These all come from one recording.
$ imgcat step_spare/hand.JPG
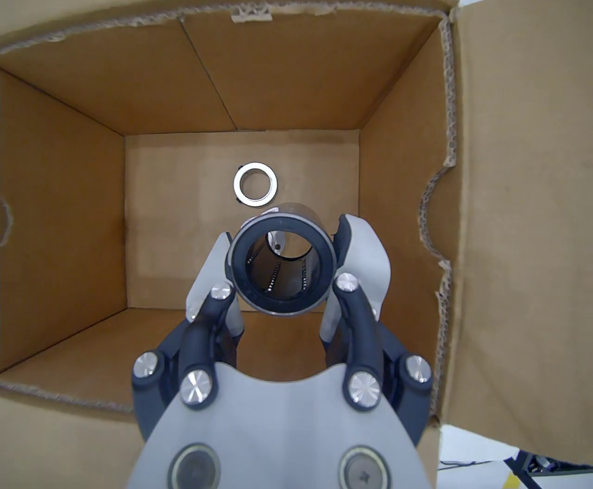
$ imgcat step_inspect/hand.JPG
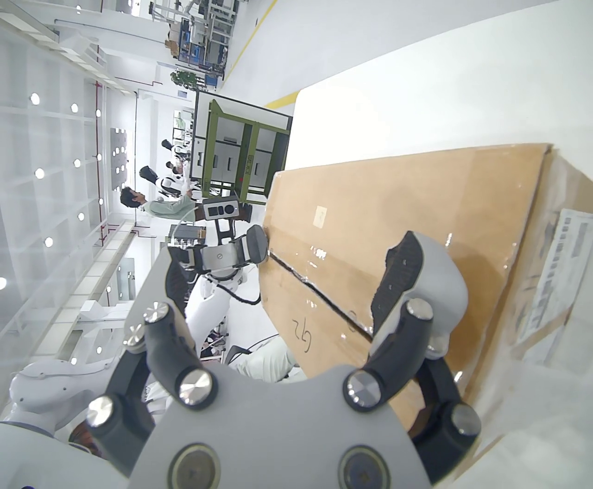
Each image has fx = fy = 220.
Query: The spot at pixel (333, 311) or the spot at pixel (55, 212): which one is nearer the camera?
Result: The spot at pixel (333, 311), by the look of it.
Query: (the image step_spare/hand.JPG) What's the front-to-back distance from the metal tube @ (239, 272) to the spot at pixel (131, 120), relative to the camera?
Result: 12.8 centimeters behind.
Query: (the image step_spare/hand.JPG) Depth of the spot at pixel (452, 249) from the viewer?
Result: 11.3 centimeters or so.
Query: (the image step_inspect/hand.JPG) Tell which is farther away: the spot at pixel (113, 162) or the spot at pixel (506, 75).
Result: The spot at pixel (113, 162) is deeper.
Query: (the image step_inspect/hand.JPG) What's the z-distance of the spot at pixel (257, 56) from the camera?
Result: It's about 331.2 centimeters away.
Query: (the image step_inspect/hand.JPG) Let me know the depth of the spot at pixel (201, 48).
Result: The spot at pixel (201, 48) sits about 511.5 centimeters away.
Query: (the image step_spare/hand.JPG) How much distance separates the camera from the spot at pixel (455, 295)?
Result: Approximately 11.0 centimeters.
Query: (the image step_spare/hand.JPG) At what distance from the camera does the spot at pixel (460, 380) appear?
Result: The camera is 10.9 centimeters from the spot at pixel (460, 380).
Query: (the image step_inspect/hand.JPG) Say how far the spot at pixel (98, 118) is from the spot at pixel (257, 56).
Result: 510.3 centimeters or so.
